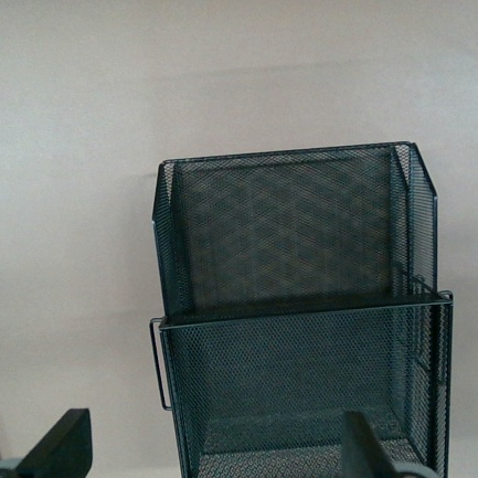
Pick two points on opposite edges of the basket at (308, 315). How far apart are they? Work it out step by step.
Actual span ≈ 24.9 cm
Edge pixels: (160, 343), (451, 321)
Span in the image = sqrt((451 - 160)^2 + (343 - 321)^2) = 292 px
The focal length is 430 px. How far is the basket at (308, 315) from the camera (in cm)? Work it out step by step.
Depth = focal length * actual span / span in the image = 430 * 24.9 / 292 = 36.7 cm
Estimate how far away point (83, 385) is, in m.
0.531
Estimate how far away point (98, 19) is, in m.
0.440
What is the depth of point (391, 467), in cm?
11.6
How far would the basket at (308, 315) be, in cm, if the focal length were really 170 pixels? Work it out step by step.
Depth = focal length * actual span / span in the image = 170 * 24.9 / 292 = 14.5 cm
